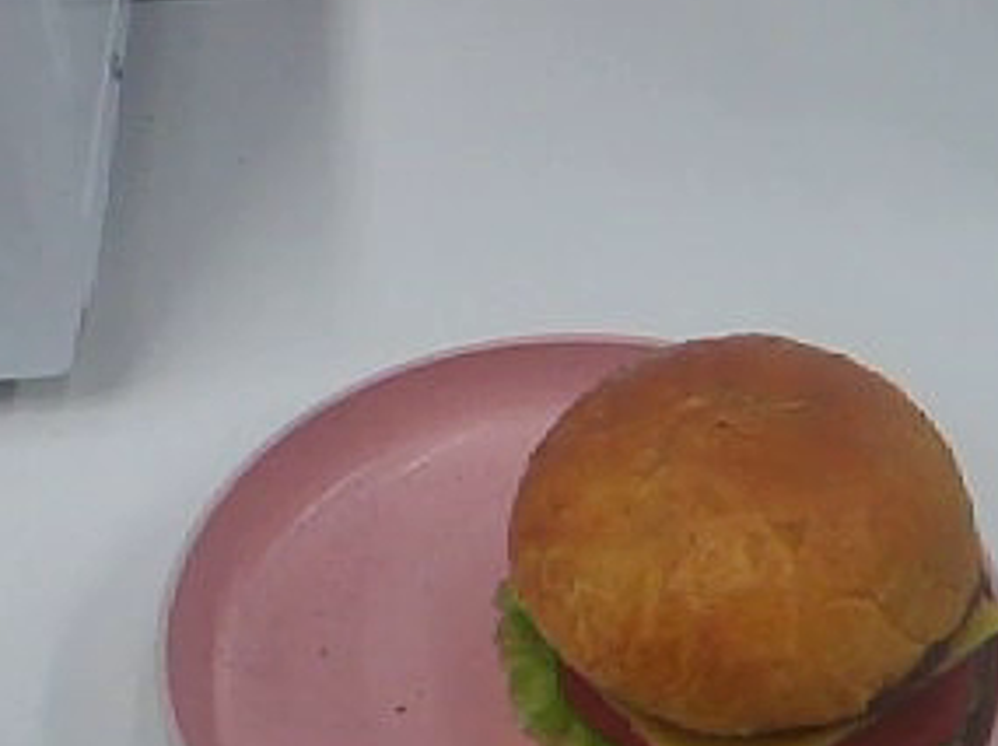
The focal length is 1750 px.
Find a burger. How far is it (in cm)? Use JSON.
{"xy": [751, 611], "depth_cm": 33.6}
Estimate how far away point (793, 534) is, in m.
0.336
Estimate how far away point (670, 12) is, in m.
0.654
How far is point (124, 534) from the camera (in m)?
0.487
